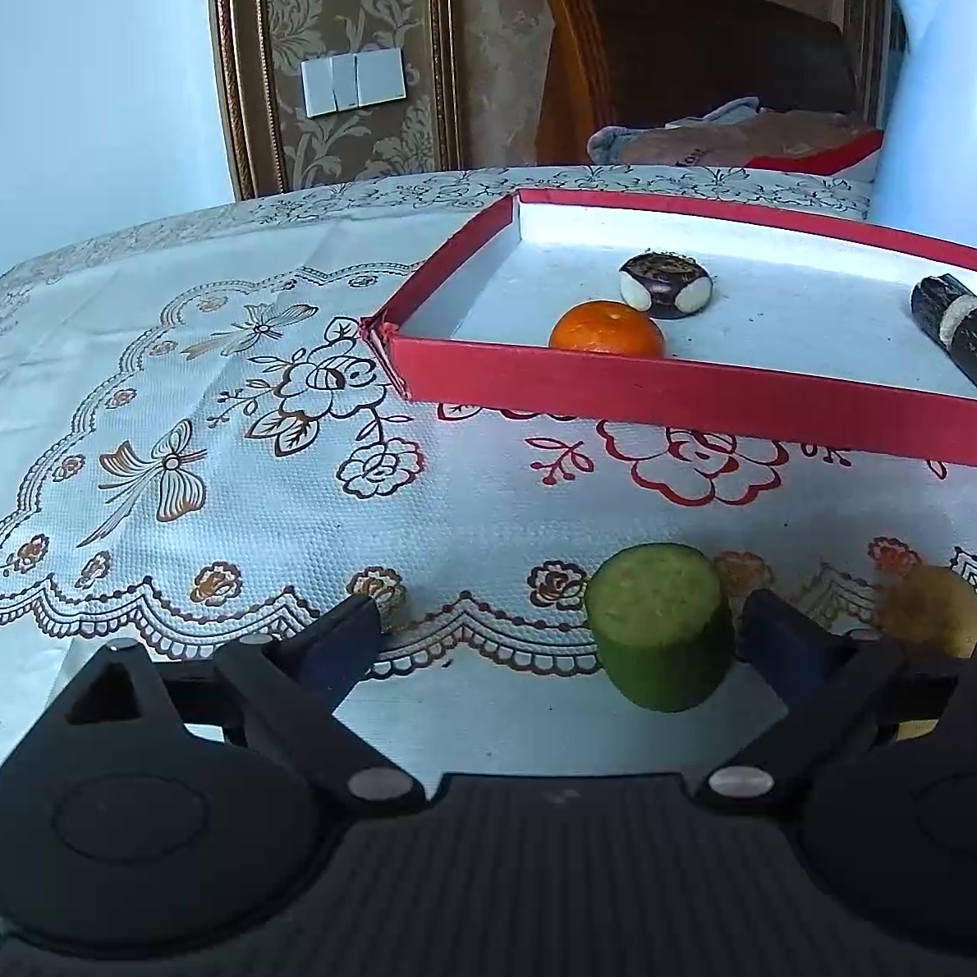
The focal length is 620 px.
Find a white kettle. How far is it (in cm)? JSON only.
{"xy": [971, 171], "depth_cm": 30.9}
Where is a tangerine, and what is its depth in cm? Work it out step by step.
Location: (602, 326)
Endpoints: (558, 322), (661, 332)
Span in the image = sqrt((661 - 558)^2 + (332 - 322)^2) = 103 px
True span: about 3.8 cm
Distance = focal length * true span / span in the image = 620 * 3.8 / 103 = 22.9 cm
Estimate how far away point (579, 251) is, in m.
0.354
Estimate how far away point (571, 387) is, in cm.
21.4
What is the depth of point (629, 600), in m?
0.131
